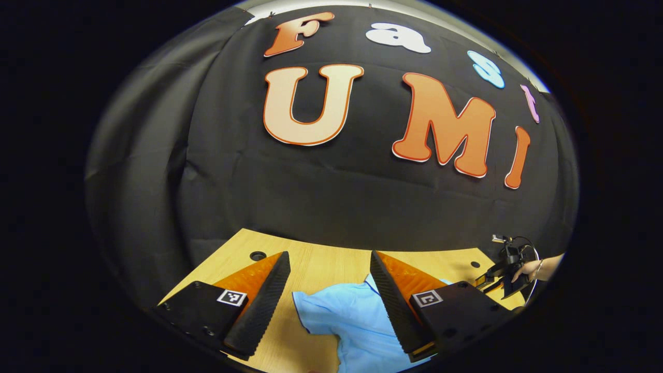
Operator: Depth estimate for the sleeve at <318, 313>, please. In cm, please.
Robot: Around 28 centimetres.
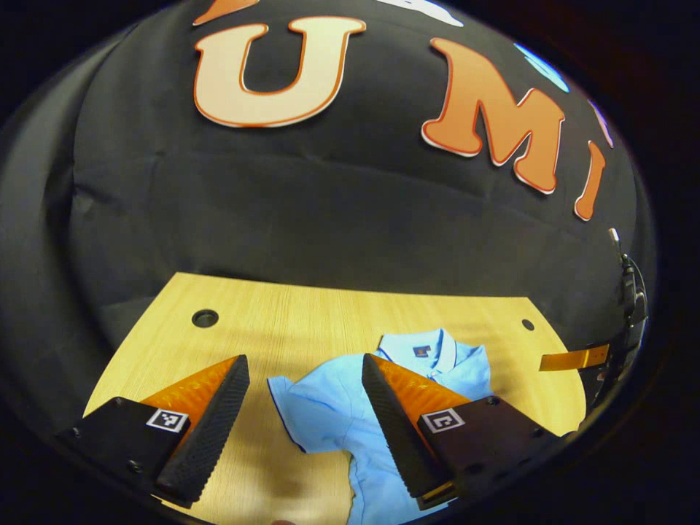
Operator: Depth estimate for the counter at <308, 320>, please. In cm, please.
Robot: Around 45 centimetres.
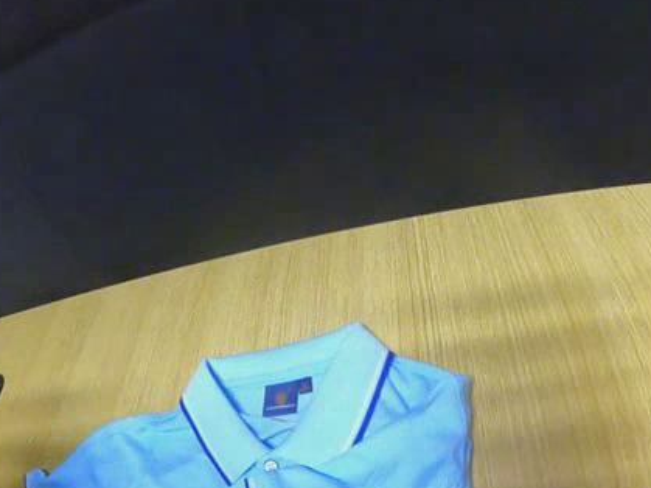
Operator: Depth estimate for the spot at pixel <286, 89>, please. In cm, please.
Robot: Around 36 centimetres.
